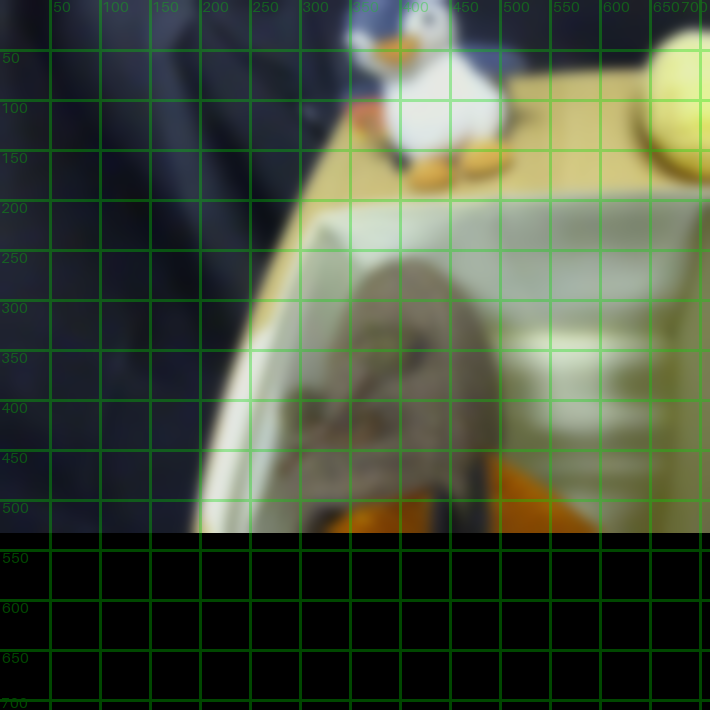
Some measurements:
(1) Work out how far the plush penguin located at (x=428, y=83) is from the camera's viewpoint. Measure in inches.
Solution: I'd estimate 14.4in.
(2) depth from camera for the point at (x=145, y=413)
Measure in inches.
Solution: About 25.8in from the camera.
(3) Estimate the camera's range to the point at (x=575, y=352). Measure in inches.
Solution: That's 10.2in.
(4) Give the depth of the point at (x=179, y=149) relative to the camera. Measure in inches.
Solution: Somewhere near 28.6in.
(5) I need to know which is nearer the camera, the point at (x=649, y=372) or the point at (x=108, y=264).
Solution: It's the point at (x=649, y=372).
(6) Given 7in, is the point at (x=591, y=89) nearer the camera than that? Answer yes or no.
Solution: No.
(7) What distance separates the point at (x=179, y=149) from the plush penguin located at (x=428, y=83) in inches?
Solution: Close to 20.7in.
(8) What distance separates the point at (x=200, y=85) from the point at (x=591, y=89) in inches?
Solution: approx 24.7in
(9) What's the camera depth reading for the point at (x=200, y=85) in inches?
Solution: About 27.5in from the camera.
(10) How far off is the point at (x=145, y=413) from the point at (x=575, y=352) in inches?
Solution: Just about 26.7in.
